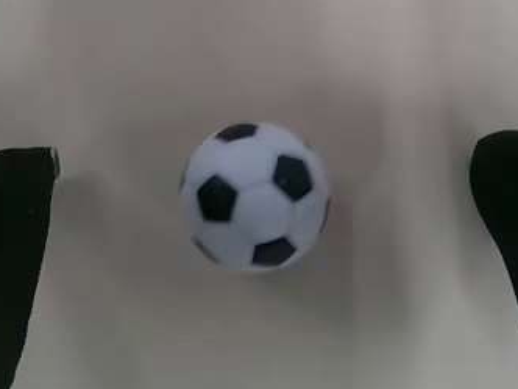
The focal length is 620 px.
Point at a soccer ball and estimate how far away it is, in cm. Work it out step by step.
Pixel: (255, 189)
Edges: (181, 197), (328, 197)
Size in pixels = 328 - 181 = 147 px
Physical size: about 2.3 cm
Depth = focal length * physical size / size in pixels = 620 * 2.3 / 147 = 9.7 cm
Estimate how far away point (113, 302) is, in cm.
9.8
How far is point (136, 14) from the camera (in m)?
0.116
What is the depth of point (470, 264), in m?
0.103
